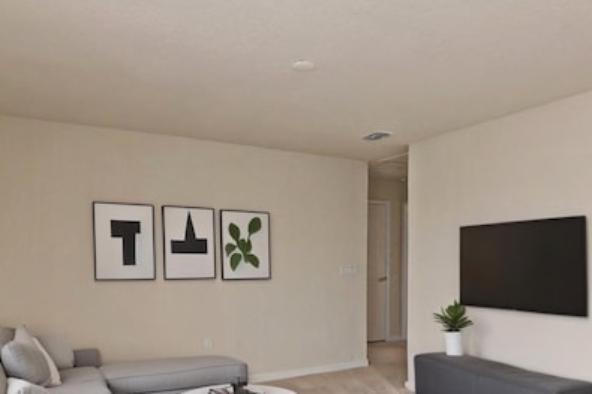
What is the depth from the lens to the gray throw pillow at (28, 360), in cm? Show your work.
Edge pixels: (0, 354), (49, 368)
Actual size parallel to the image plane ≈ 30.8 cm
Apparent size = √((49 − 0)² + (368 − 354)²) = 51 px
Focal length ≈ 520 px
Depth = focal length × actual size ÷ apparent size = 520 × 30.8 ÷ 51 = 314.0 cm
